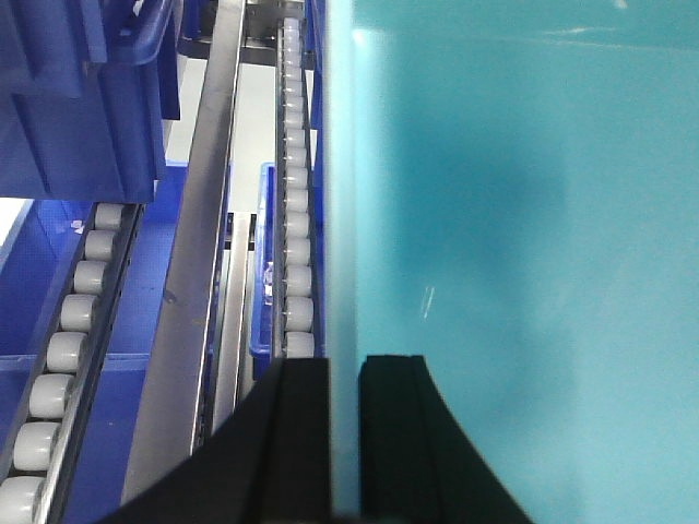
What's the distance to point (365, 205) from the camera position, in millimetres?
Approximately 233 mm
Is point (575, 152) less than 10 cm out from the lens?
No
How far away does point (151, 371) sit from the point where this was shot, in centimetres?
Approximately 37.4 cm
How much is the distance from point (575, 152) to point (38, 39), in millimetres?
Approximately 299 mm
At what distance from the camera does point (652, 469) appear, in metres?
Approximately 0.196 m
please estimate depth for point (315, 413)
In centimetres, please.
Approximately 9.5 cm
